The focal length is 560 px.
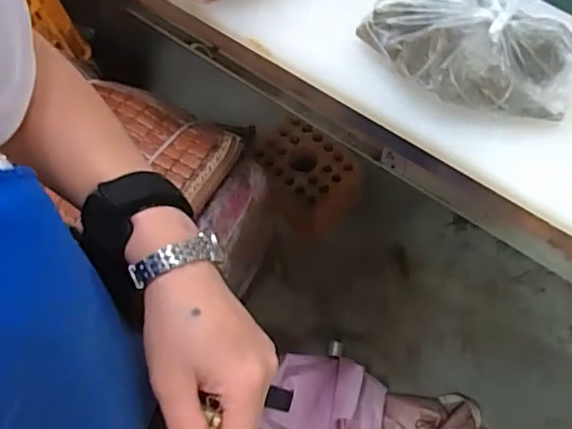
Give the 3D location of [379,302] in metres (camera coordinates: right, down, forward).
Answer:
(0.226, 0.211, 1.303)

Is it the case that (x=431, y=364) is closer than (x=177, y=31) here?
Yes

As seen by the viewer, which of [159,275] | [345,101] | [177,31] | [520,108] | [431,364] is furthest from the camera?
[177,31]

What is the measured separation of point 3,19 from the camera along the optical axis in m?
0.313

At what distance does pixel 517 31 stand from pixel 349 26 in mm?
186

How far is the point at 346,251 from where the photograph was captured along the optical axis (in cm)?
130.1

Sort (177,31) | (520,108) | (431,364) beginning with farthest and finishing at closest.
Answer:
(177,31) → (431,364) → (520,108)

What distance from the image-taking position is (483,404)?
1189 mm

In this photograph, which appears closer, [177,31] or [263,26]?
[263,26]

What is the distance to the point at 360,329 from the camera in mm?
1285

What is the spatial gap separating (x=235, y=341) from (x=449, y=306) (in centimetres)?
108.8

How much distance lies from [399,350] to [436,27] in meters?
0.861

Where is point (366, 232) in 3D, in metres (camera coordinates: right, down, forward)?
(0.196, 0.045, 1.309)

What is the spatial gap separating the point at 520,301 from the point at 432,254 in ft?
0.778

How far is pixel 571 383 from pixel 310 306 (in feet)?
2.005

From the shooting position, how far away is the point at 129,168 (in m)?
0.348

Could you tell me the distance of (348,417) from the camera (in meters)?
1.028

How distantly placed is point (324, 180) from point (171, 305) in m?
0.986

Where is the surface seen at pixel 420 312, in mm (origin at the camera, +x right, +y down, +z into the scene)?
(323, 235, 1291)

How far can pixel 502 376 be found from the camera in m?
1.207

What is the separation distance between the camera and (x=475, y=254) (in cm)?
131.2

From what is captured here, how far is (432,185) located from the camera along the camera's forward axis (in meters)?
1.158

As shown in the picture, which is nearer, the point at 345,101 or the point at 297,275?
the point at 345,101
